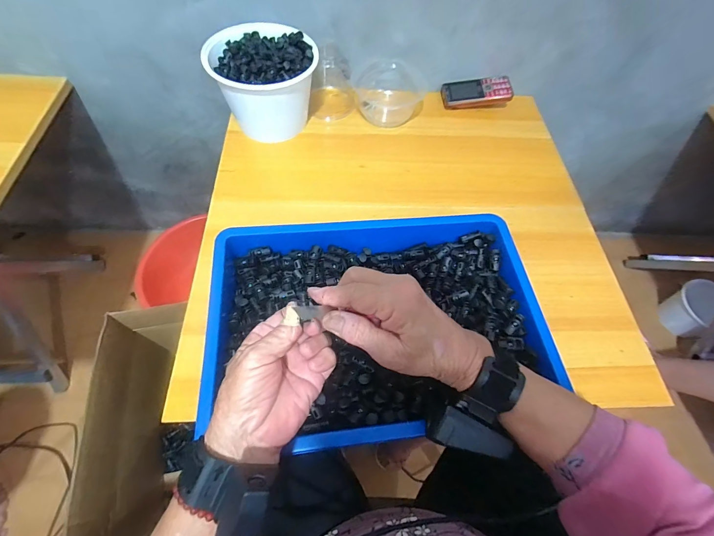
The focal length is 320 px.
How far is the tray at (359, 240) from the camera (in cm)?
38.6
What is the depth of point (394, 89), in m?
0.584
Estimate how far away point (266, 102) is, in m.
0.487
